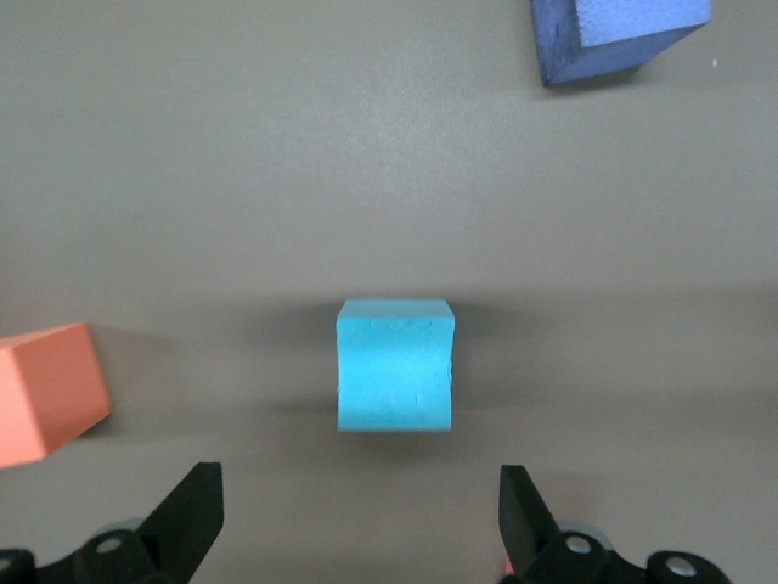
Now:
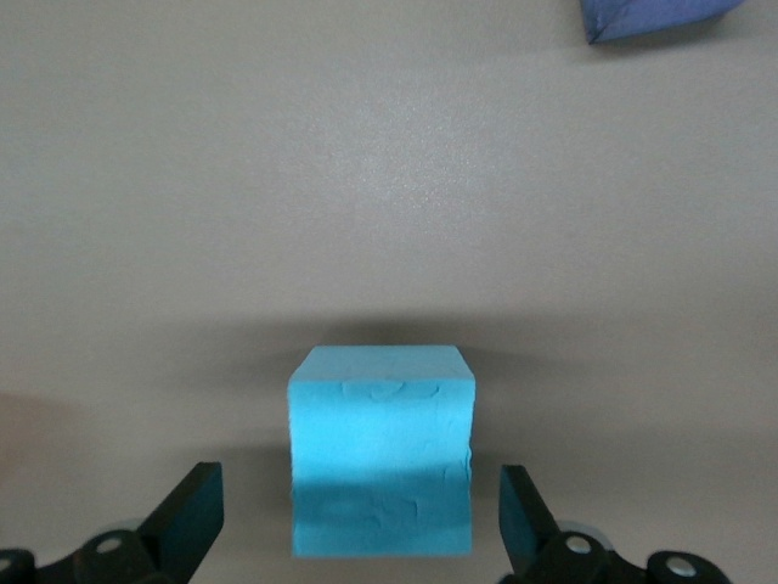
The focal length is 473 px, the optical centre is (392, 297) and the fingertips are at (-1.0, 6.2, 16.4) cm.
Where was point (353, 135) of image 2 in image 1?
[374, 150]
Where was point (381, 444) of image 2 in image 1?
[394, 358]
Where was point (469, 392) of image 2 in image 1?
[451, 325]
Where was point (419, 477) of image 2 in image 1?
[419, 380]
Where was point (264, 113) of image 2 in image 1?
[310, 133]
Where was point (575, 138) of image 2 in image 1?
[533, 154]
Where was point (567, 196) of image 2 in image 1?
[526, 195]
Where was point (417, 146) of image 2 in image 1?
[420, 158]
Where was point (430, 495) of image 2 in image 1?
[425, 391]
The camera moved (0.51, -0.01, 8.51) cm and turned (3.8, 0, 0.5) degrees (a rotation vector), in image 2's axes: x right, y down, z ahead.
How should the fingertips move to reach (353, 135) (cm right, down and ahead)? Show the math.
Match in image 1: (374, 150)
Lens distortion: small
Corrected for the turn = (374, 150) rotated by (-3.8, 0, -0.5) degrees = (373, 184)
Parallax in y = 184 - 135 = 49 px
Pixels from centre = 184 - 297 = -113 px
Depth = (focal length * move down - pixels from centre * move ahead) / parallax = (473 * (-0.01) - (-113) * 8.51) / 49 = (-4.73 - (-961.63)) / 49 = 956.9 / 49 = 19.5 cm
Right of the camera = (x - centre x) * depth / focal length = (353 - 392) * 19.5 / 473 = -1.6 cm
Down from the camera = (y - centre y) * depth / focal length = (135 - 297) * 19.5 / 473 = -6.7 cm
From the fingertips = (right, down, depth) - fingertips = (-1.6, -6.7, 19.5) - (-1.0, 6.2, 16.4) = (-0.6, -12.9, 3.1) cm
Would the fingertips close on that exact spot? no
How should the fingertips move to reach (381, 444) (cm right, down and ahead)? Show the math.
Match in image 1: (394, 358)
Lens distortion: small
Corrected for the turn = (394, 358) rotated by (-3.8, 0, -0.5) degrees = (395, 390)
Parallax in y = 390 - 444 = -54 px
Pixels from centre = 390 - 297 = 93 px
Depth = (focal length * move down - pixels from centre * move ahead) / parallax = (473 * (-0.01) - 93 * 8.51) / (-54) = (-4.73 - 791.43) / (-54) = -796.16 / (-54) = 14.7 cm
Right of the camera = (x - centre x) * depth / focal length = (381 - 392) * 14.7 / 473 = -0.3 cm
Down from the camera = (y - centre y) * depth / focal length = (444 - 297) * 14.7 / 473 = 4.6 cm
From the fingertips = (right, down, depth) - fingertips = (-0.3, 4.6, 14.7) - (-1.0, 6.2, 16.4) = (0.7, -1.6, -1.7) cm
Would the fingertips close on that exact spot? maybe
